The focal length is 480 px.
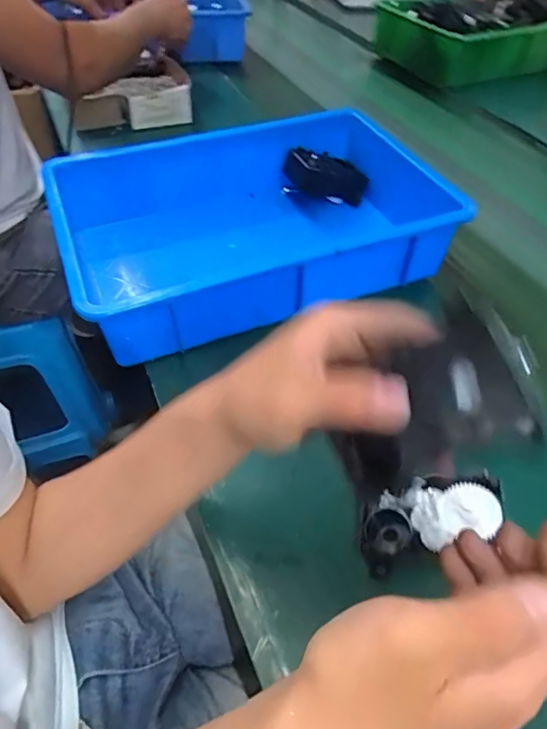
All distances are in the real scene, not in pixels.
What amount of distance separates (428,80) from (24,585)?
1.18m

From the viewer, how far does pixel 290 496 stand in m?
0.41

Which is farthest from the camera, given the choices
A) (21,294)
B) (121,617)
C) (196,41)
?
(196,41)

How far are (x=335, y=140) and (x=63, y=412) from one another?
31.61 inches

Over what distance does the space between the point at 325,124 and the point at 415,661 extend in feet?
2.03

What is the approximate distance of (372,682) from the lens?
183mm

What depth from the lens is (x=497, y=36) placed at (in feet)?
3.23

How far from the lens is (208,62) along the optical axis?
1016mm

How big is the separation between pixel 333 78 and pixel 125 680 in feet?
3.79

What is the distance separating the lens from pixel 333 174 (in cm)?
64.9

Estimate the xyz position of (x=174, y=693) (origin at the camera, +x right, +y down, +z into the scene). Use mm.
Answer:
(-85, 283, 412)

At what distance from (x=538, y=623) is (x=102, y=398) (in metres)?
1.07

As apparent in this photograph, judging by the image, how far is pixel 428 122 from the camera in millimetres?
905

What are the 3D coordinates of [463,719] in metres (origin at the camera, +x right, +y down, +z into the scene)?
(0.071, 0.133, 0.180)

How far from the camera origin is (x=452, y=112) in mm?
975

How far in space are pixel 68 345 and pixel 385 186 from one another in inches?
27.55

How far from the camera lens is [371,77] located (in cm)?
105.2

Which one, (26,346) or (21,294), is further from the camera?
(26,346)

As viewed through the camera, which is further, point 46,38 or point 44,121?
point 44,121

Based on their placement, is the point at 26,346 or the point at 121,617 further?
the point at 26,346

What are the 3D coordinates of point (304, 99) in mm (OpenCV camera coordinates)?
(61, -533, 963)

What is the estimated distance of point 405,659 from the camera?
180 millimetres

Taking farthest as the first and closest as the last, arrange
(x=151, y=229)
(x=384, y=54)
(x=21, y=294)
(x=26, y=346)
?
(x=384, y=54), (x=26, y=346), (x=21, y=294), (x=151, y=229)
